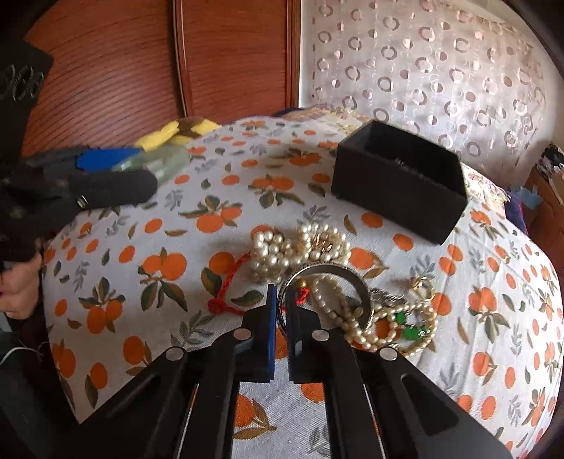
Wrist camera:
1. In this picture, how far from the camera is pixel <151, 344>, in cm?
11.5
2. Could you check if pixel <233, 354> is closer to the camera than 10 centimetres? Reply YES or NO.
YES
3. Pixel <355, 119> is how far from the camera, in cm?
112.2
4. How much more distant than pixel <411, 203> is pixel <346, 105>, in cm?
161.5
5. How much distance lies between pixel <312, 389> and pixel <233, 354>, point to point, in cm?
6.6
